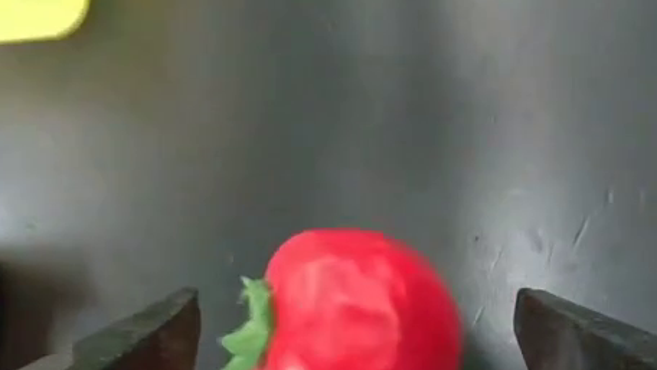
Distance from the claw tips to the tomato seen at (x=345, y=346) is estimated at 1.3 centimetres.
